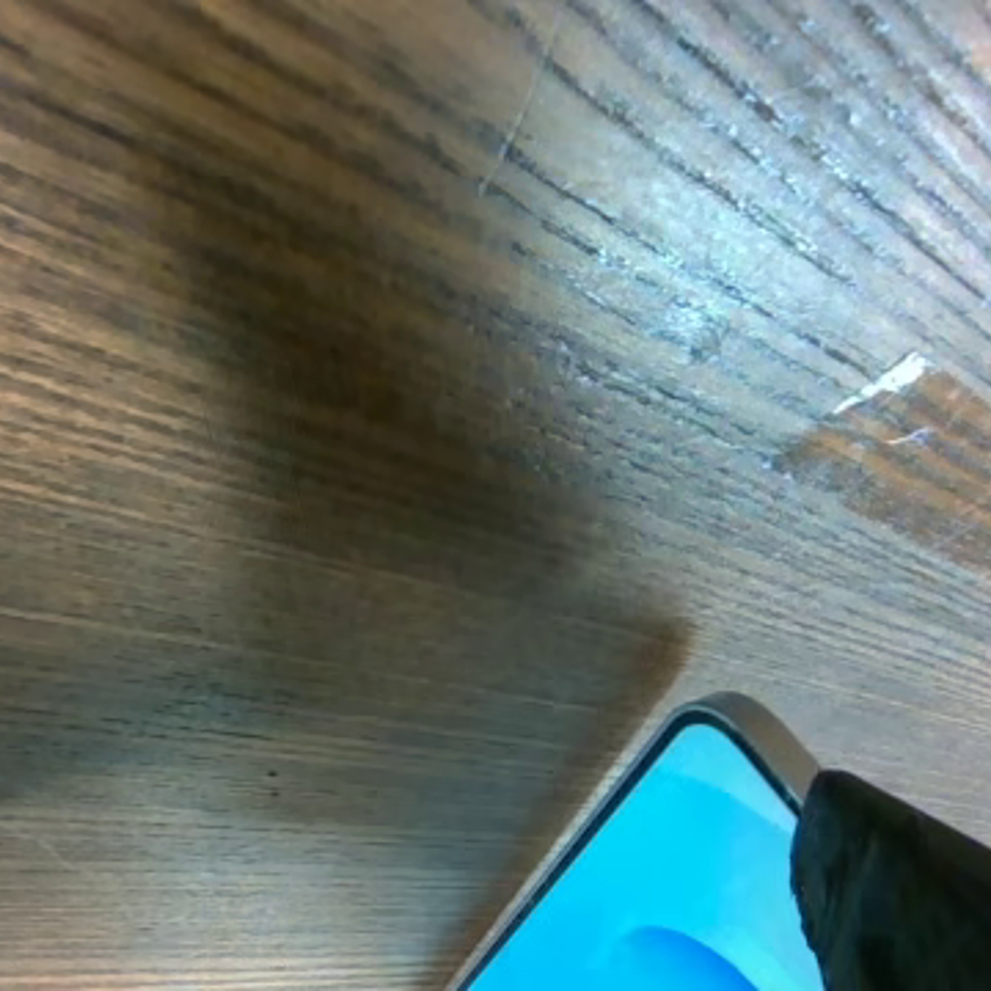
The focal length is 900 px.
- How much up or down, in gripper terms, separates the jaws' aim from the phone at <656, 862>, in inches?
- 0.9 in down.
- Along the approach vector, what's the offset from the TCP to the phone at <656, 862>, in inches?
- About 0.5 in.
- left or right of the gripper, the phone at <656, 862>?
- Right.
